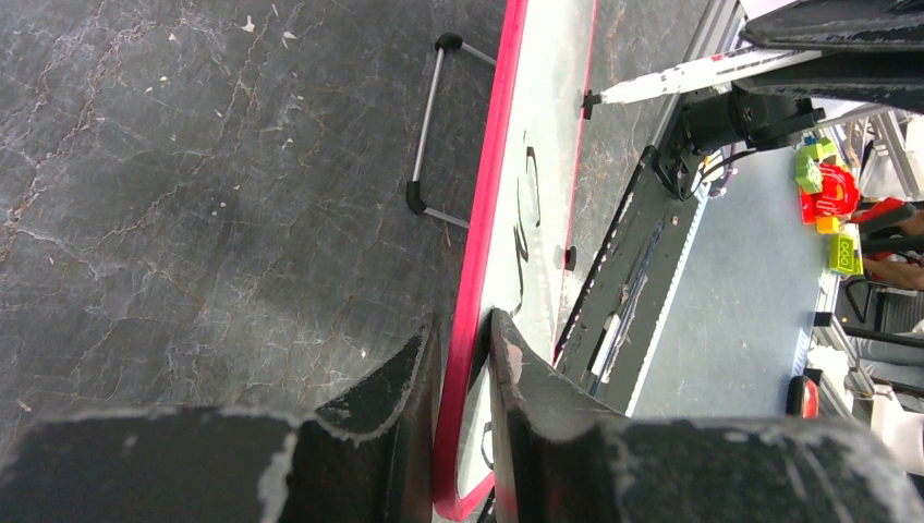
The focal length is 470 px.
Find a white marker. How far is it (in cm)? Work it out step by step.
Location: (729, 65)
Endpoints: (601, 98), (794, 50)
Size in pixels = √((794 - 601)² + (98 - 50)²) = 199 px
Physical size ≈ 6.5 cm
Distance from the camera = focal length × physical size / size in pixels = 470 × 6.5 / 199 = 15.4 cm
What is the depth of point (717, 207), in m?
0.64
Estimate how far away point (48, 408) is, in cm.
23.0
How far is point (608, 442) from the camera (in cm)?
3.3
